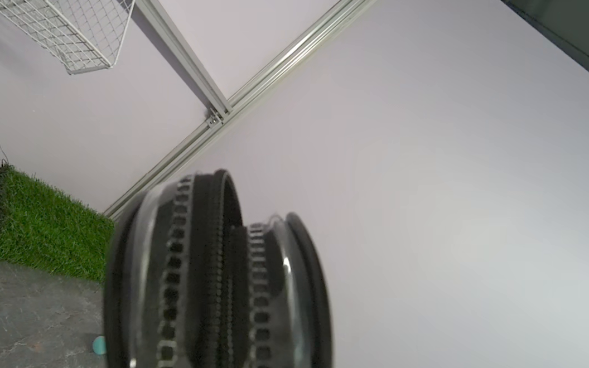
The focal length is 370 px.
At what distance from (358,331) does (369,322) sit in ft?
0.079

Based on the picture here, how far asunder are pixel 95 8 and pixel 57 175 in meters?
0.317

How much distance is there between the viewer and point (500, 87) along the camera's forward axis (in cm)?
81.2

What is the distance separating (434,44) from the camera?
864 millimetres

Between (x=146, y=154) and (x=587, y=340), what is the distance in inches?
32.54

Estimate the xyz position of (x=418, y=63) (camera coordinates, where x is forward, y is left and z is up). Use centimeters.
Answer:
(85.6, -23.2, 22.1)

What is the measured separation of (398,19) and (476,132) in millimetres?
285

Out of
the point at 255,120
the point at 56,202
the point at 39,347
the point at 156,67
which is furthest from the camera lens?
the point at 255,120

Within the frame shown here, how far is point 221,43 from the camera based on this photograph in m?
0.742

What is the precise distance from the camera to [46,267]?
529mm

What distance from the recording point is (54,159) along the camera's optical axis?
0.633 metres

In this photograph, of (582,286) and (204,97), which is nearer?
(582,286)

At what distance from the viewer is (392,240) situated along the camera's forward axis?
0.751 meters

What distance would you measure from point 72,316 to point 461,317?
0.644 meters

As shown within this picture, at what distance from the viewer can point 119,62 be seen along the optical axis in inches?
24.12

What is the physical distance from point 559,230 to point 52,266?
2.706 feet

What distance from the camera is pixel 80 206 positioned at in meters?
0.676

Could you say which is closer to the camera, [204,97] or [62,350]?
[62,350]

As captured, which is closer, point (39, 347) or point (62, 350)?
point (39, 347)

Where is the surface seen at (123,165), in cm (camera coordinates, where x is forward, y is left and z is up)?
(77.9, 38.0, 4.0)

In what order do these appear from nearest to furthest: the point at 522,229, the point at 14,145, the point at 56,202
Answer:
the point at 14,145
the point at 56,202
the point at 522,229

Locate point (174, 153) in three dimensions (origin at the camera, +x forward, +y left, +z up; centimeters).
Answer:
(86.4, 28.9, 6.8)

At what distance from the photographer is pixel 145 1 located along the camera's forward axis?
557 mm
